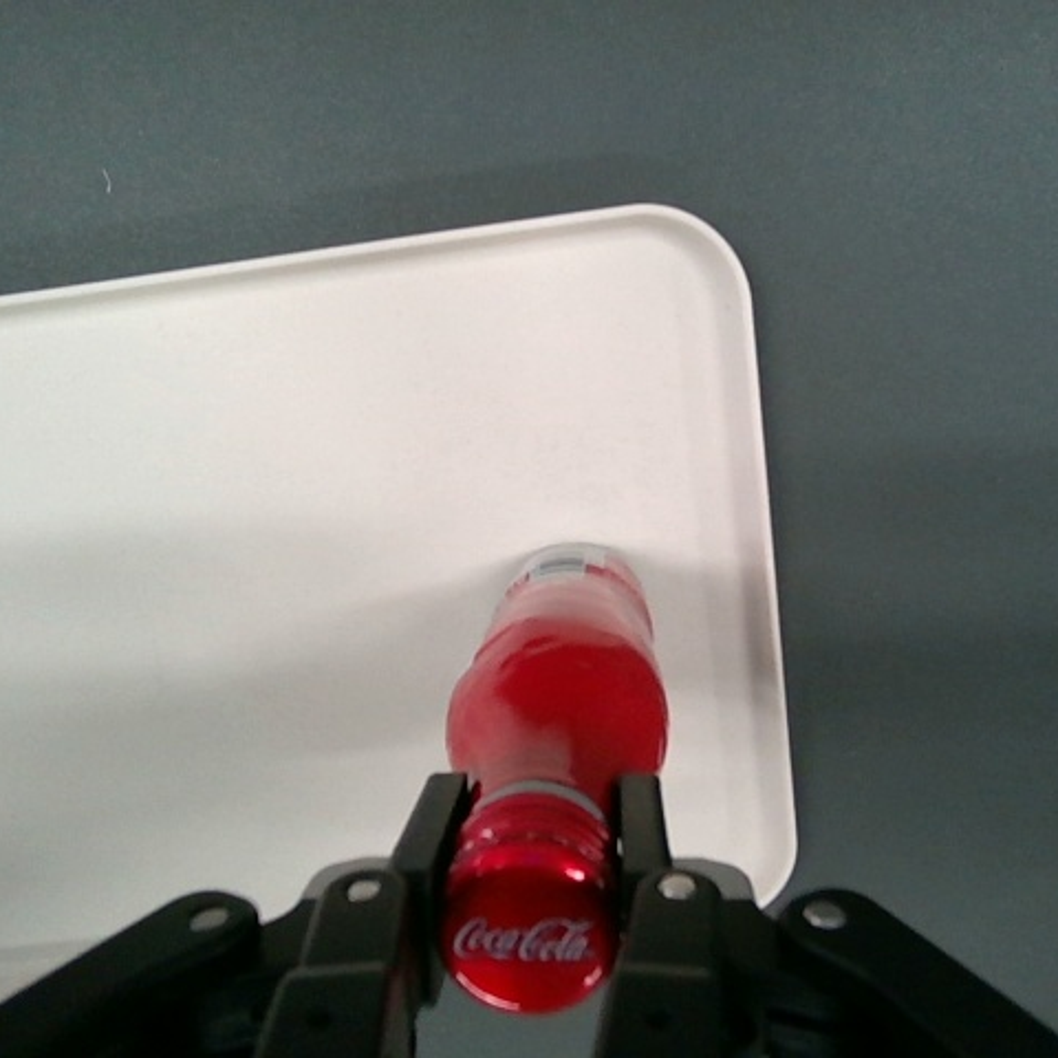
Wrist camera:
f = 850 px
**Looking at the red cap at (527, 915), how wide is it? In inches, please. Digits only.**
1.0

